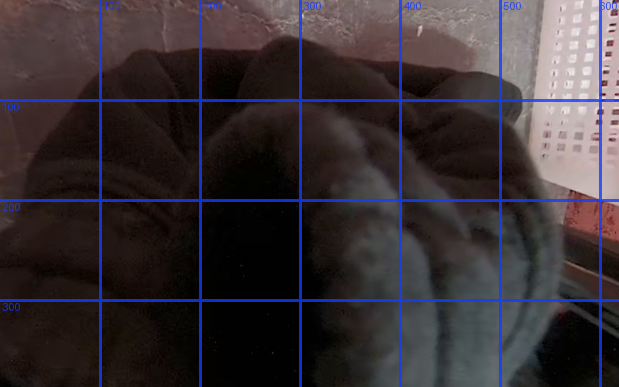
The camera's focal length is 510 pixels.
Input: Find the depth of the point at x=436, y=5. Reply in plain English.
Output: Around 38.0 centimetres.
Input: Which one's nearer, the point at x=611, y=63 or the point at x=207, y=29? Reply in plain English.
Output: The closer one is the point at x=207, y=29.
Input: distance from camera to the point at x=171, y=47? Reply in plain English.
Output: It's roughly 20.2 centimetres from the lens.
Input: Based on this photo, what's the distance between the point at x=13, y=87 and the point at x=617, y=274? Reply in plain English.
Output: About 21.5 centimetres.
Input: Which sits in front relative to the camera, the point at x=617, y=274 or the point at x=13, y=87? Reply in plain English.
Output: Looks like the point at x=13, y=87.
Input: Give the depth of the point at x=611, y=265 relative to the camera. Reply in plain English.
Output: Depth: 20.4 centimetres.
